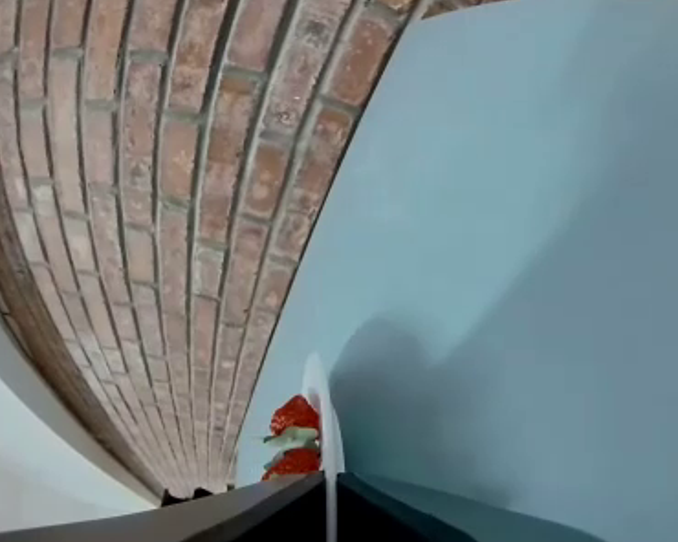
(1) need distance the spot at [88, 238] to the spot at [512, 330]
(A) 81.0 in
(B) 21.9 in
(C) 155.6 in
(D) 42.1 in
Solution: B
(2) Looking at this photo, is the spot at [242, 277] or the spot at [512, 330] farther from where the picture was taken?
(A) the spot at [242, 277]
(B) the spot at [512, 330]
Solution: A
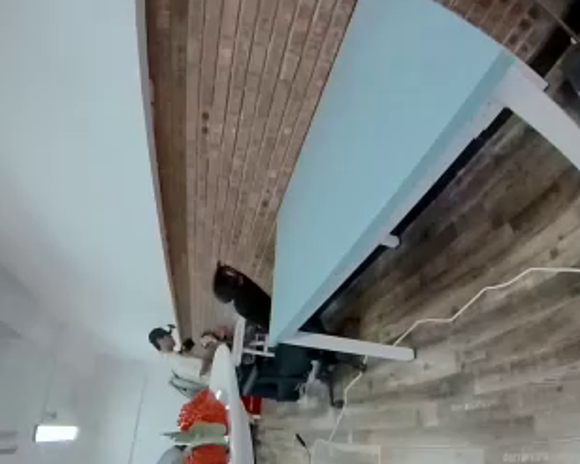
(3) need distance the spot at [138, 110] to the spot at [215, 217]
(A) 61.6 in
(B) 31.4 in
Solution: B
(4) Looking at this photo, is the spot at [215, 217] or the spot at [138, 110] farther from where the picture was taken?
(A) the spot at [215, 217]
(B) the spot at [138, 110]
Solution: A
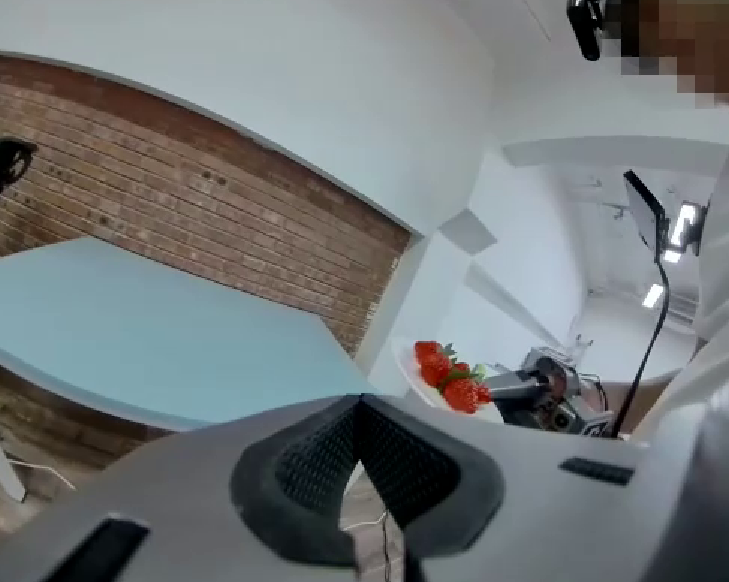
(5) need distance the spot at [153, 238] to the spot at [361, 317]
(A) 31.9 in
(B) 45.6 in
Solution: B
(6) Looking at this photo, is the spot at [153, 238] or the spot at [361, 317] farther from where the picture was taken?
(A) the spot at [361, 317]
(B) the spot at [153, 238]
Solution: A
